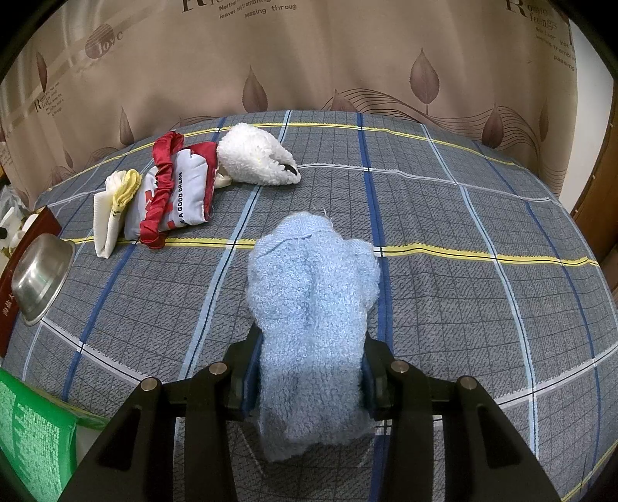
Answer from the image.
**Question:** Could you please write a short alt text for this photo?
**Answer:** A black gripper holds a fluffy cloth over a checked surface with a few household items on it.

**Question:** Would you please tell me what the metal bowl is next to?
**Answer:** The metal bowl is next to a dark red box at the left side of the surface.

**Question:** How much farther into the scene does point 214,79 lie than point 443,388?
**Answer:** Depth difference is 206 millimetres.

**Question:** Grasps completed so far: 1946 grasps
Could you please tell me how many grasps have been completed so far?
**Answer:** So far, 1946 grasps have been completed.

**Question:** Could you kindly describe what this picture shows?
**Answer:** A gripper grasps a light blue towel above a grey checked cloth, with a metal bowl, a green package and several bundled items to the left and a beige patterned curtain behind.

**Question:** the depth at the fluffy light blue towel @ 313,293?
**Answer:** Somewhere near 98 millimetres.

